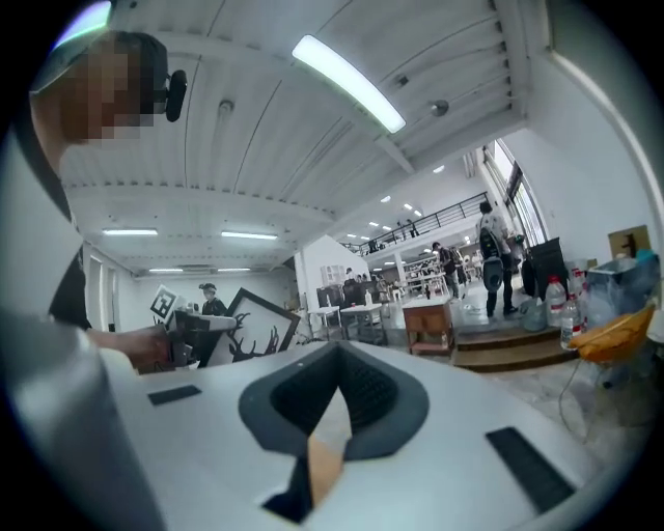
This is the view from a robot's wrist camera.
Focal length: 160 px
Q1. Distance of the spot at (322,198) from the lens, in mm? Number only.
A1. 2814

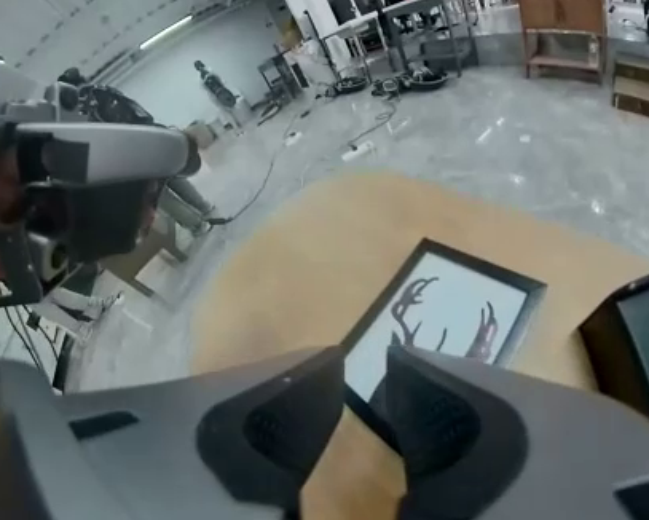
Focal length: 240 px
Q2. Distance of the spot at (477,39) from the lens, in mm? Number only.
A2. 1340

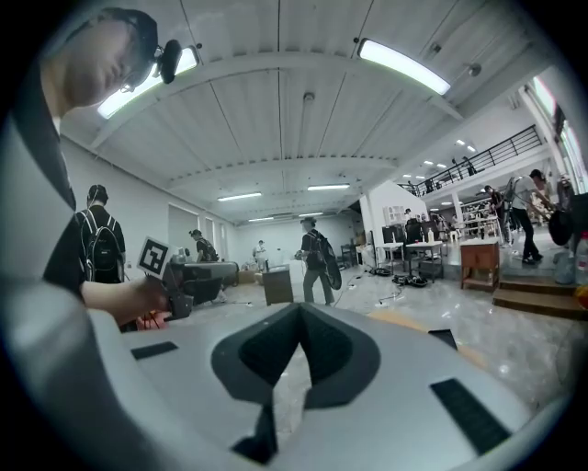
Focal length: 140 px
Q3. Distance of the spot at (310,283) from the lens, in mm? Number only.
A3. 2087

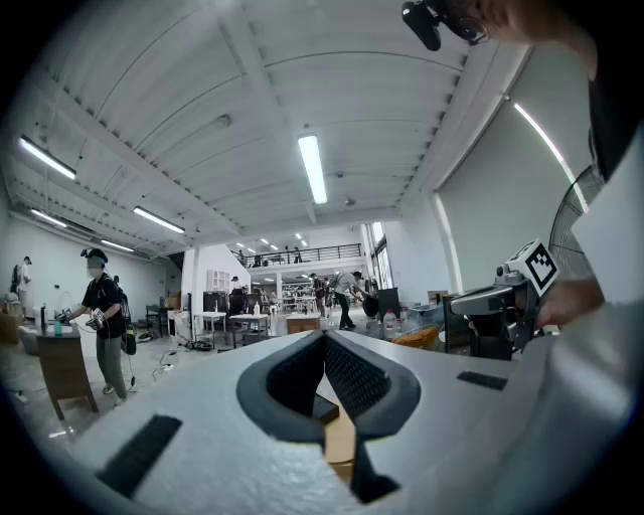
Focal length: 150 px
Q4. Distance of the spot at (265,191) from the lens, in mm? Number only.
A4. 2370

